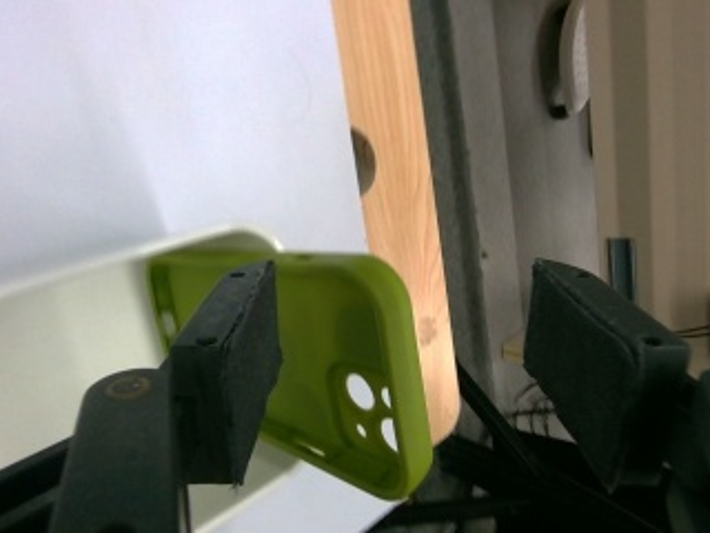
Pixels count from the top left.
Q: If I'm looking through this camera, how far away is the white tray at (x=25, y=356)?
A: 0.202 meters
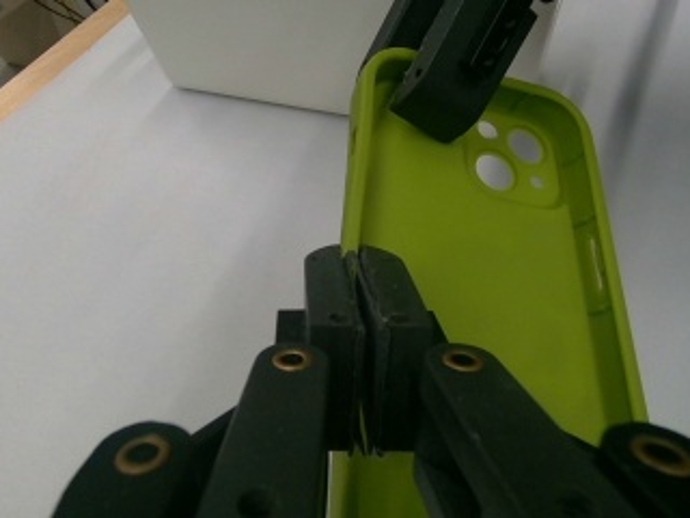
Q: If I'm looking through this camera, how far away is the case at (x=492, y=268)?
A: 0.119 meters
